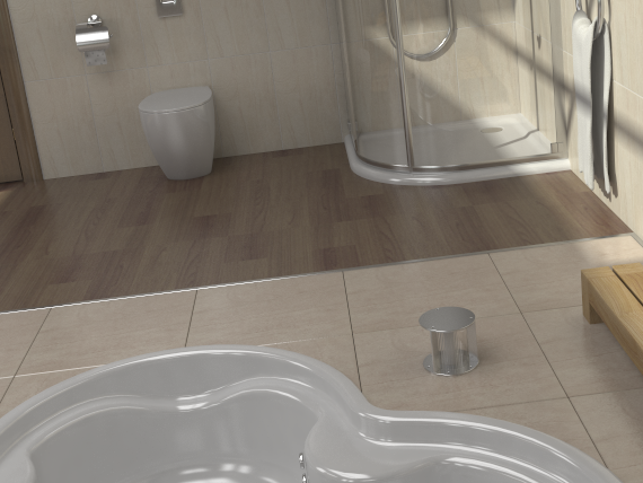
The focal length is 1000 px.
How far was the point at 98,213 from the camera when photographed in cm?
438

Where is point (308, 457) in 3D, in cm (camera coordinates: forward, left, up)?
(248, 3, -53)

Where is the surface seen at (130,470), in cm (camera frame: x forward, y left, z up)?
(294, 55, -66)

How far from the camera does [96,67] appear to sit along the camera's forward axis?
4843mm

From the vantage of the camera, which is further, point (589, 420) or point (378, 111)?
point (378, 111)

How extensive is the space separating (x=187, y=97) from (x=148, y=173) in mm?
502

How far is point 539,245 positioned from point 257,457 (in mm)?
1210

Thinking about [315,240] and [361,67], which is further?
[361,67]

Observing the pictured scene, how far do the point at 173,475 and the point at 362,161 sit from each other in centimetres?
193

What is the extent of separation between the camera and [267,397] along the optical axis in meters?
2.85

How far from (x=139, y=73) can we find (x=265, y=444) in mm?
2509

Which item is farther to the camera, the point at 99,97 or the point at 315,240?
the point at 99,97

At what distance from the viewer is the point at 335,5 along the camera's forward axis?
4.76 metres

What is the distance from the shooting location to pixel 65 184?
4897 mm

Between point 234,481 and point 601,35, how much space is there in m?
1.92

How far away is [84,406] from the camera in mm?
2854

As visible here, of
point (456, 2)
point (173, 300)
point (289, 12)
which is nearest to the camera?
point (173, 300)

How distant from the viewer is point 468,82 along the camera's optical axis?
4061mm

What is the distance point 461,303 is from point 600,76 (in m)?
1.04

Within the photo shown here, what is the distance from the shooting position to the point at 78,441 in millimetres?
2817

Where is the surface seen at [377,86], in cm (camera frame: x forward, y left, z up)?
(421, -24, 66)

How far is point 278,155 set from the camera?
16.2 ft

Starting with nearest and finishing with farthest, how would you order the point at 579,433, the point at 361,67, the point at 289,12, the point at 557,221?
1. the point at 579,433
2. the point at 557,221
3. the point at 361,67
4. the point at 289,12
